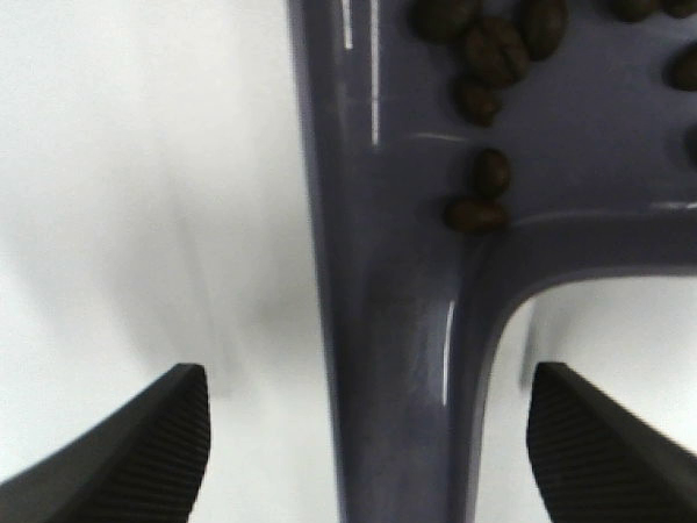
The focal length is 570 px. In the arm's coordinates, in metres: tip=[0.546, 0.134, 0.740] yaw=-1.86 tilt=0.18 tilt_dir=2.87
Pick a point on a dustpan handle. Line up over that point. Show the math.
Dustpan handle: pixel (396, 349)
Spot straight below the gripper: (367, 317)
Offset right in the picture ≈ 0.008 m
Offset up in the picture ≈ -0.009 m
Picture right, in the arm's axes = (cos(yaw), sin(yaw)) = (cos(-1.86), sin(-1.86)) = (-0.285, -0.958)
Picture up, in the arm's axes = (-sin(yaw), cos(yaw)) = (0.958, -0.285)
Move = offset right * picture right + offset up * picture up = 0.008 * (-0.285, -0.958) + (-0.009) * (0.958, -0.285) = (-0.011, -0.005) m
Target = tip + move = (0.546, 0.134) + (-0.011, -0.005) = (0.535, 0.129) m
Length of the move = sqrt((-0.011)^2 + (-0.005)^2) = 0.012 m
Lined up already (within 0.02 m)? 0.012 < 0.02, so yes
